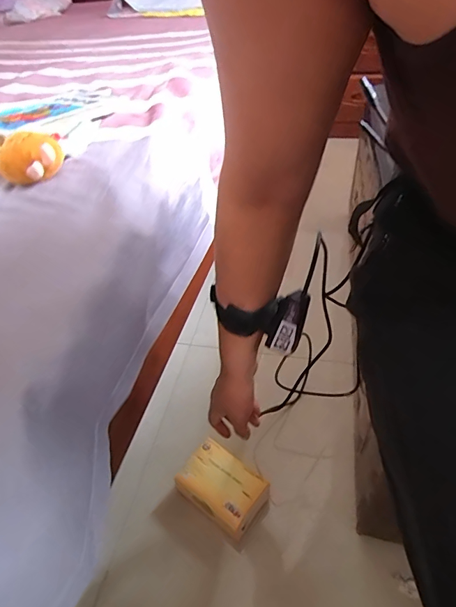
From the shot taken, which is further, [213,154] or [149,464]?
[149,464]

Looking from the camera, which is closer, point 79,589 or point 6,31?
point 79,589

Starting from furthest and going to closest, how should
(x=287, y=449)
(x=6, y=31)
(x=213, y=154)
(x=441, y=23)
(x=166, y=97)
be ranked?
(x=6, y=31) → (x=287, y=449) → (x=166, y=97) → (x=213, y=154) → (x=441, y=23)

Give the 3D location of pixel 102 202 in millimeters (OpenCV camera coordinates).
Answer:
(-126, -102, 407)

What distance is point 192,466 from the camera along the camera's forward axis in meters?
0.684

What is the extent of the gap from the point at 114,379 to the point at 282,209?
0.212 metres

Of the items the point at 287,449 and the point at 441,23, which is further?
the point at 287,449

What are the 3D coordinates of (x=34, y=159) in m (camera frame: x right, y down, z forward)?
(-0.204, -0.153, 0.428)

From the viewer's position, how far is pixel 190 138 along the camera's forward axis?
60.0 cm

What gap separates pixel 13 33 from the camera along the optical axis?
1521 millimetres

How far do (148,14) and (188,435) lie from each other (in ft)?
4.878

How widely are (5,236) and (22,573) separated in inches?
10.80

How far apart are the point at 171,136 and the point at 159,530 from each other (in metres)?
0.632

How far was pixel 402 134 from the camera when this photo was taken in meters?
0.242

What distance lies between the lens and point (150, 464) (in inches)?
29.83

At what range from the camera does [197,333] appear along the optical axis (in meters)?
0.942

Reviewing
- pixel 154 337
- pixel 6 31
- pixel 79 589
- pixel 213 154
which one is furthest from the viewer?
pixel 6 31

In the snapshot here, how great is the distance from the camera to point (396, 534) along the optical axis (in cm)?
56.2

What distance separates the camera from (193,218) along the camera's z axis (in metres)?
0.540

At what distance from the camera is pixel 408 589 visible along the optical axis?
1.888ft

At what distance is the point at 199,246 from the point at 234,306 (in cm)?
15.4

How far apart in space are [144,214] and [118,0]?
5.201 ft

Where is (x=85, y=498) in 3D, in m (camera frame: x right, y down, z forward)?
(-0.100, 0.137, 0.285)
